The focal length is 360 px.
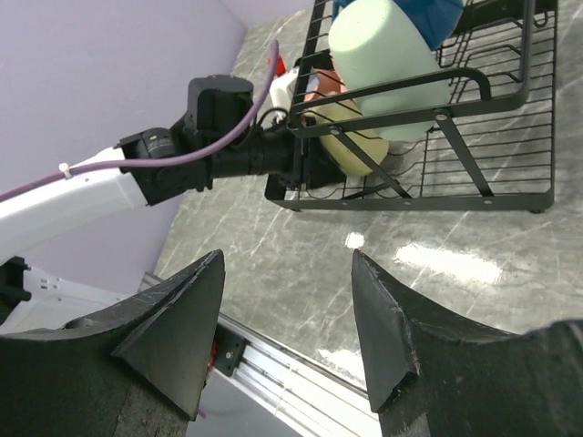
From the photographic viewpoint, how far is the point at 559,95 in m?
0.446

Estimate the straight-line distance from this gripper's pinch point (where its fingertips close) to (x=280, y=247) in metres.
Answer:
0.501

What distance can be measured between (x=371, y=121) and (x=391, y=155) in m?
0.268

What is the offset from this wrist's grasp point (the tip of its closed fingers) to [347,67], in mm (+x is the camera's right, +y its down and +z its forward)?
(42, -131, 121)

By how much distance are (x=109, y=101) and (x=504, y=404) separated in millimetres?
875

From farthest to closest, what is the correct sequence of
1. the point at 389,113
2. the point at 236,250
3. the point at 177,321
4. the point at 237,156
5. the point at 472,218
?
the point at 236,250
the point at 472,218
the point at 237,156
the point at 389,113
the point at 177,321

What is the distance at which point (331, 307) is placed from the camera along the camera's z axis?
546mm

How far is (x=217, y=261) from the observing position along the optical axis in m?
0.136

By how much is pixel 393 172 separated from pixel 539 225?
204mm

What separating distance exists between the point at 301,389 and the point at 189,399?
0.473 metres

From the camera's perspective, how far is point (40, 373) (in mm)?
49

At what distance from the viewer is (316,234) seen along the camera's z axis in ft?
1.992

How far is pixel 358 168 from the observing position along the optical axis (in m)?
0.517

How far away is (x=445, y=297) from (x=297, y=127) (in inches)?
11.30

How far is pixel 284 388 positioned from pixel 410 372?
0.535m

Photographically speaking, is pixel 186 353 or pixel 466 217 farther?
pixel 466 217

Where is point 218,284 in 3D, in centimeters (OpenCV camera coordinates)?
(-3.1, 2.6, 13.8)

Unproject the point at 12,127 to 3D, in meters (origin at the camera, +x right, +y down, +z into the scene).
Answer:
(-0.521, -0.161, 0.644)

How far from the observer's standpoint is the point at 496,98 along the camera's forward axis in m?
0.247

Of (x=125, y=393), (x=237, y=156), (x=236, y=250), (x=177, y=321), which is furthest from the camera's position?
(x=236, y=250)

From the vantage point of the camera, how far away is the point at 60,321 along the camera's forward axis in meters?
0.443

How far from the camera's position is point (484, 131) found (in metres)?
0.487

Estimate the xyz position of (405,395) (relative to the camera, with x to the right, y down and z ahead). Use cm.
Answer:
(2.2, 3.6, 7.1)

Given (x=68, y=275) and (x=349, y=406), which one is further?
(x=68, y=275)

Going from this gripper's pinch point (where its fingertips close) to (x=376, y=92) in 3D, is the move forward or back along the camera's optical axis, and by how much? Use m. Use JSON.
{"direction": "forward", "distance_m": 0.126}

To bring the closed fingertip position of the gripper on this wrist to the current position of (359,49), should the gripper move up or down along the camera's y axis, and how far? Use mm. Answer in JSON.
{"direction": "up", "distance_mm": 138}
